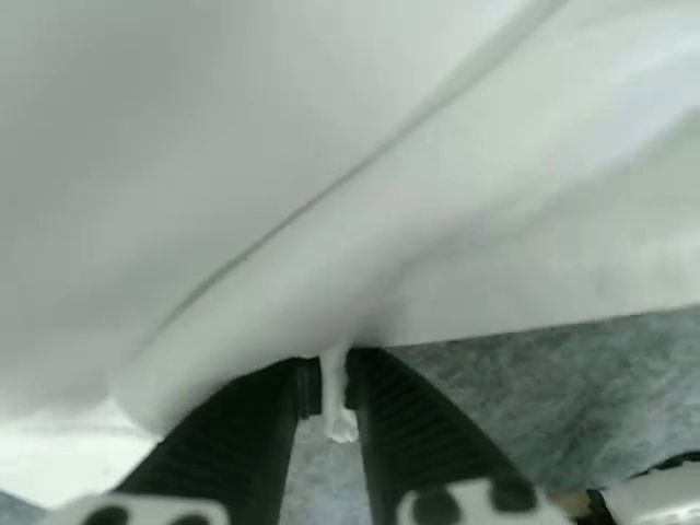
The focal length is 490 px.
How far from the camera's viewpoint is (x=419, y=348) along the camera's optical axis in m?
0.149

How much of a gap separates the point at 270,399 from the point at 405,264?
51 mm

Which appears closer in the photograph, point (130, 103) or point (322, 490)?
point (130, 103)

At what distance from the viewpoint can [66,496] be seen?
0.495 ft

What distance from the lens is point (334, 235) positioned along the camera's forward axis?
126 mm

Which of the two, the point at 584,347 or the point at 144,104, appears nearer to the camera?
the point at 144,104

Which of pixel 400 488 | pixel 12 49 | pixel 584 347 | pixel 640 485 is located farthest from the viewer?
pixel 640 485

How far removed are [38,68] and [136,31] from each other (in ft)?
0.055

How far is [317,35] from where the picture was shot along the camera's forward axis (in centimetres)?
8.3

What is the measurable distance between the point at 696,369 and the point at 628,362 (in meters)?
0.029

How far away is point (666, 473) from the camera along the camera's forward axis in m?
0.193

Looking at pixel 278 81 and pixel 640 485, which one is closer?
pixel 278 81

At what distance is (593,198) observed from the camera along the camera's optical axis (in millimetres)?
134

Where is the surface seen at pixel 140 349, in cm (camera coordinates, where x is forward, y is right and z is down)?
(13.5, -5.7, 2.4)

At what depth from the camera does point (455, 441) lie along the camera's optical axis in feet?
0.364

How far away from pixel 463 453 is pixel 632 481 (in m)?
0.126

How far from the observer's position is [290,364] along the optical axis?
5.62 inches

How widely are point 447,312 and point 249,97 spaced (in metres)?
0.087

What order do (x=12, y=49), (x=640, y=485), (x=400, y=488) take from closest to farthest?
(x=12, y=49), (x=400, y=488), (x=640, y=485)

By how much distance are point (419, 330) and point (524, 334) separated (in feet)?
0.101

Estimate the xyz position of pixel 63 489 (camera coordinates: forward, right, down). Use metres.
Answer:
(0.149, -0.086, 0.068)

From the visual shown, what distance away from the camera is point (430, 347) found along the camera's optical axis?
148 millimetres

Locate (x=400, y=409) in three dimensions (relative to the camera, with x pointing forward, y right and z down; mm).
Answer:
(123, 13, 36)
